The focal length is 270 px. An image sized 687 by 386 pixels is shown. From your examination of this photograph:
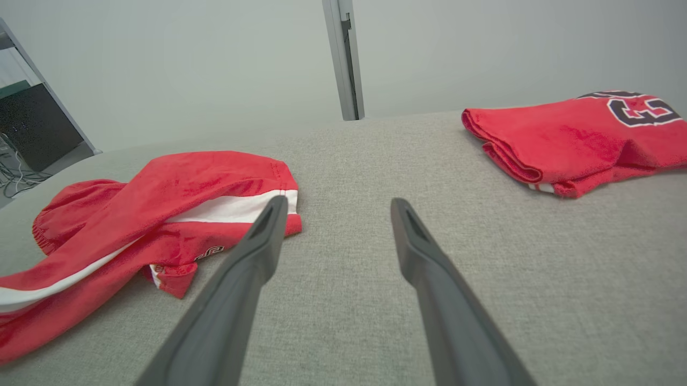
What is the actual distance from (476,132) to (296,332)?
28.4 centimetres

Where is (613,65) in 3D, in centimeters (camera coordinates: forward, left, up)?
(56.6, -62.1, 28.4)

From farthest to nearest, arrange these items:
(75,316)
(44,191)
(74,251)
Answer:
(44,191), (74,251), (75,316)

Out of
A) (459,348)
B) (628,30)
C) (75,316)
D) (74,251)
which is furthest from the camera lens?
(628,30)

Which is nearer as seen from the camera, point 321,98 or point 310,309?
point 310,309

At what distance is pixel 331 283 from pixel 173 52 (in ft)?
2.736

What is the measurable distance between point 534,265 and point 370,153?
0.685 feet

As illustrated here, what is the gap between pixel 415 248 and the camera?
0.082 m

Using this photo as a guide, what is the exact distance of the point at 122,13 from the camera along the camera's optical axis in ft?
2.223

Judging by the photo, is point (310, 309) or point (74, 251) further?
point (74, 251)

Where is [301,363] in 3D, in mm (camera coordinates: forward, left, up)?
(164, 25, -111)

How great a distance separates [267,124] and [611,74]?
0.890 m

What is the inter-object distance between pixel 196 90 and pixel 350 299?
83.2cm

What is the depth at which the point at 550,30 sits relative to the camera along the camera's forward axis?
0.556m

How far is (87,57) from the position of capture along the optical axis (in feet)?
2.531

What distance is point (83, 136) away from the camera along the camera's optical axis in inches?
38.73

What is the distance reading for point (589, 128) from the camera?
0.250 m

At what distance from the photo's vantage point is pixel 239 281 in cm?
6.9

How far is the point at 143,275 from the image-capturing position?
0.766ft

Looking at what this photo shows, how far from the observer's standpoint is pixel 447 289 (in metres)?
0.069

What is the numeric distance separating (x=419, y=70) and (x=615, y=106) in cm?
44.8

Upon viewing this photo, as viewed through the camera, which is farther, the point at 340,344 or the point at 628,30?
the point at 628,30

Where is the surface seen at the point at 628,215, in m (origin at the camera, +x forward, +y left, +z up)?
(0.205, -0.236, -0.021)
